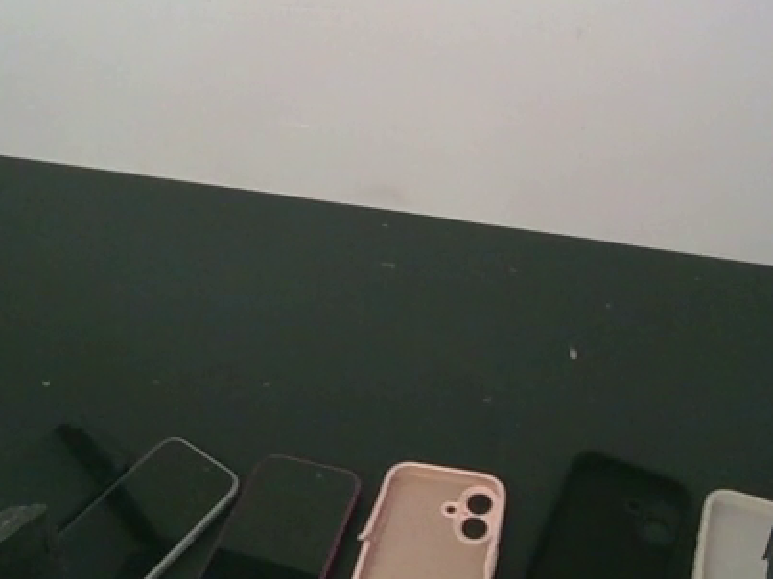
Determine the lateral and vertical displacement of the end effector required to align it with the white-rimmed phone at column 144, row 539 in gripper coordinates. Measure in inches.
left 6.3 in and down 10.5 in
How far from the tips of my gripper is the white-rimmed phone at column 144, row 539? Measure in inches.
16.1 in
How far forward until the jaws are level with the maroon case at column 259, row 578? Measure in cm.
24.0 cm
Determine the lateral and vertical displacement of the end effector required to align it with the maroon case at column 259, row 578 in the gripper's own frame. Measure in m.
left 0.085 m and down 0.270 m
